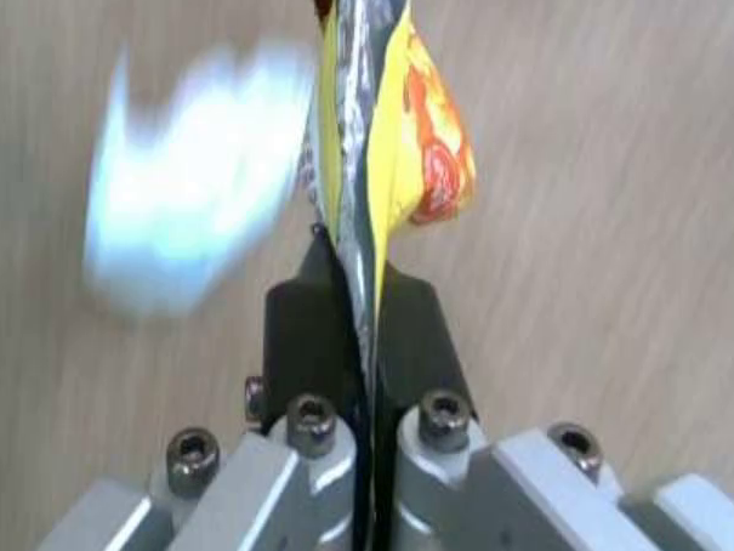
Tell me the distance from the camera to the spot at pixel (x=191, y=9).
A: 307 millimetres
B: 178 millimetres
A: 307 millimetres
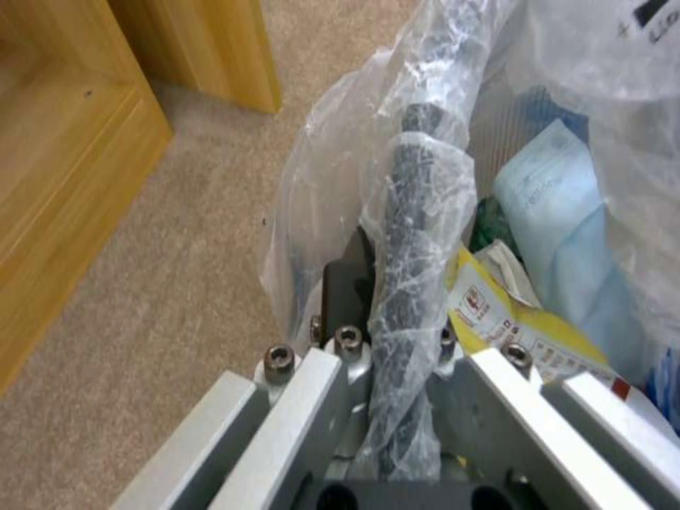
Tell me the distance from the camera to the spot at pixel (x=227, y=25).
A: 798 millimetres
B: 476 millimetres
B: 476 millimetres
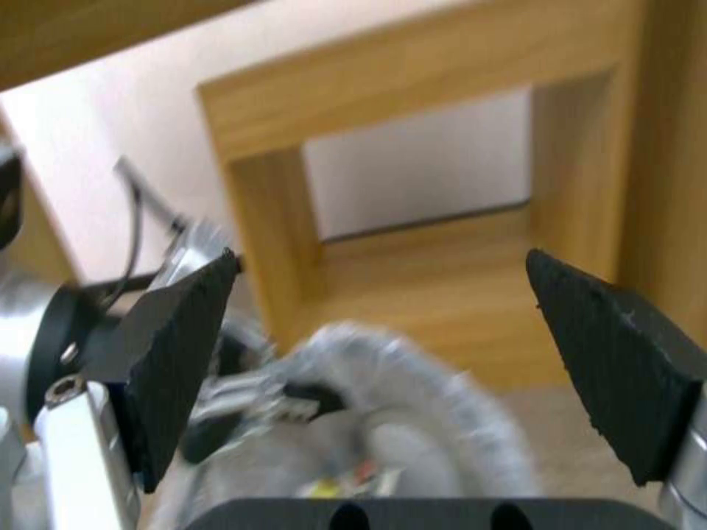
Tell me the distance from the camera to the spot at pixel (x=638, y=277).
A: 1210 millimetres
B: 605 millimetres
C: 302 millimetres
B: 605 millimetres
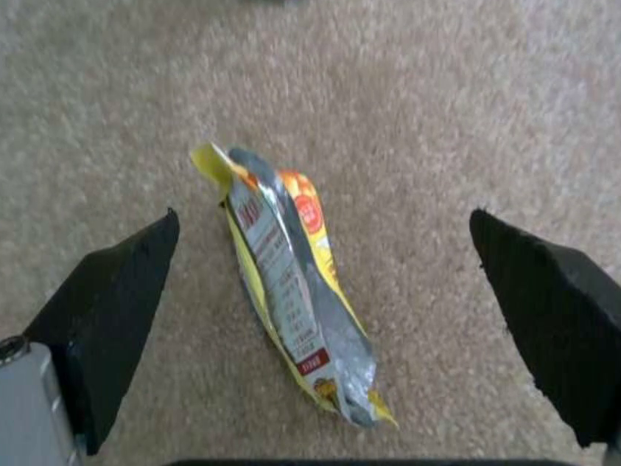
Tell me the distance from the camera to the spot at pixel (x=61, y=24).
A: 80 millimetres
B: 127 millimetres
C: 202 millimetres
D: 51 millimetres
C: 202 millimetres
